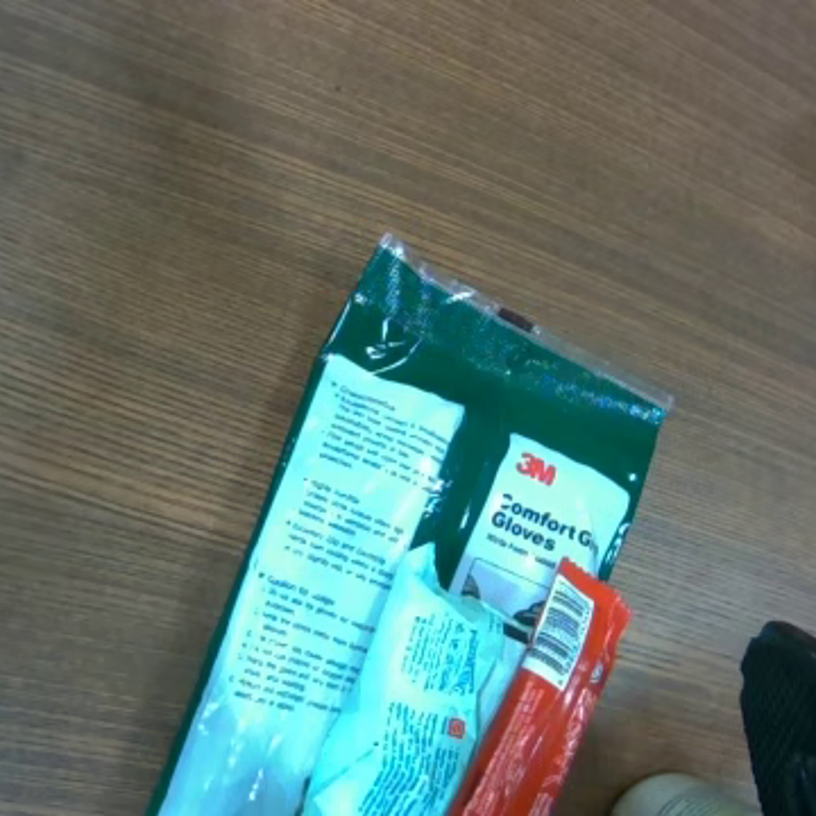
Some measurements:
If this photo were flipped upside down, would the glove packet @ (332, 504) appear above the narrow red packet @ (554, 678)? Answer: no
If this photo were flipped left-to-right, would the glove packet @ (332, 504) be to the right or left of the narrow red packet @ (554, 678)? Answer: right
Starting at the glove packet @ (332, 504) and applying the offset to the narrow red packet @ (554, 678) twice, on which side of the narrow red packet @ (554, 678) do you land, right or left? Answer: right
